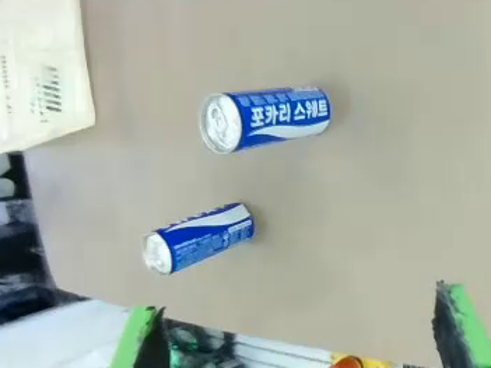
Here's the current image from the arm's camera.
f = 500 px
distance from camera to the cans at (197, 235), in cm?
54.5

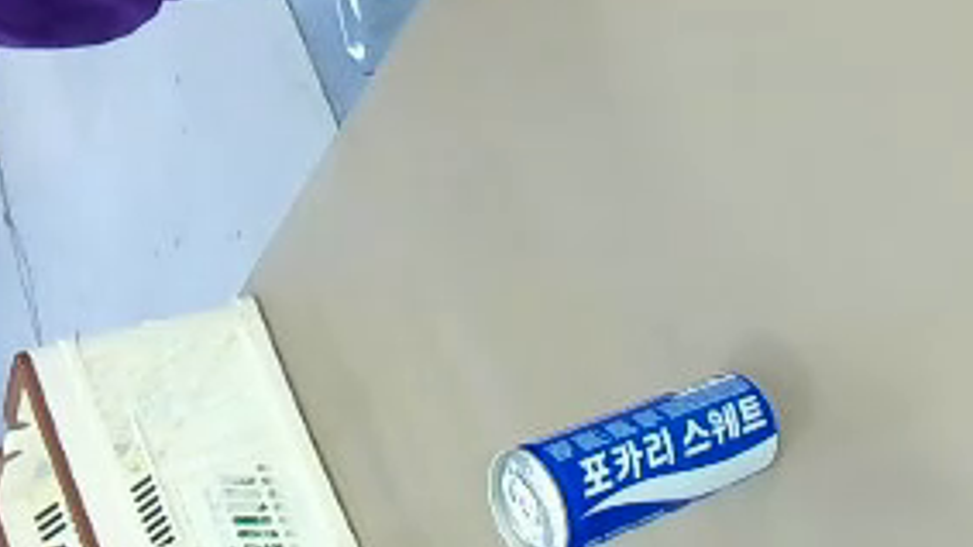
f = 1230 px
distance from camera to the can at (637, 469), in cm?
52.1

